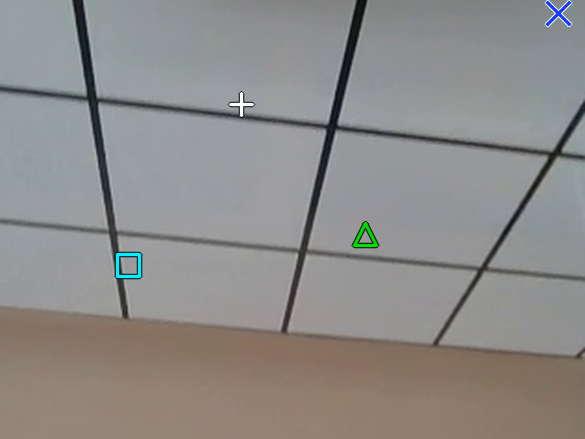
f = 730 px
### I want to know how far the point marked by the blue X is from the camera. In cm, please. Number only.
25.4

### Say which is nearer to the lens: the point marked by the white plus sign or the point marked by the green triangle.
point marked by the white plus sign

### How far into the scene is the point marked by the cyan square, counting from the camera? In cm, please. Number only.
41.5

